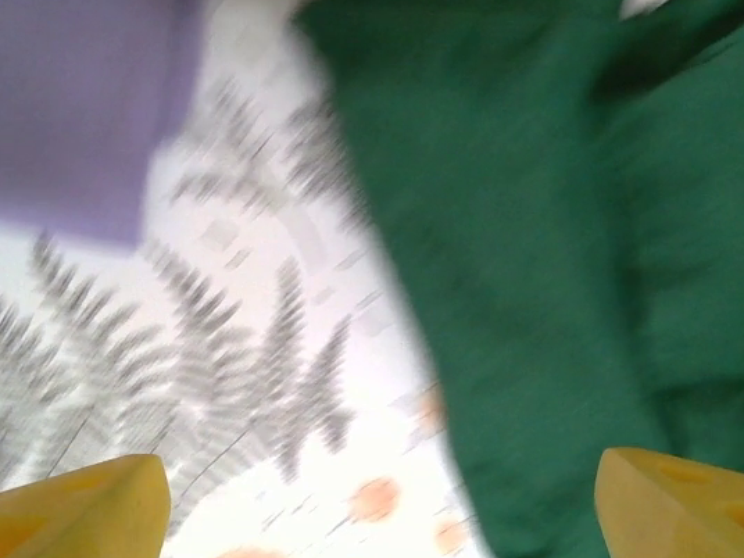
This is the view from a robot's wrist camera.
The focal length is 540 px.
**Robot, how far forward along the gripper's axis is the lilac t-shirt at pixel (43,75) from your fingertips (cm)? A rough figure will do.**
Approximately 8 centimeters.

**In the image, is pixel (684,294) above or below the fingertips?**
Above.

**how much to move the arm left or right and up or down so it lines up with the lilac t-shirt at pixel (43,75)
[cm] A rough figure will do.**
Left 9 centimeters; up 6 centimeters.

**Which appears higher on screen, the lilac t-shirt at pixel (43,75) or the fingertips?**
The lilac t-shirt at pixel (43,75).

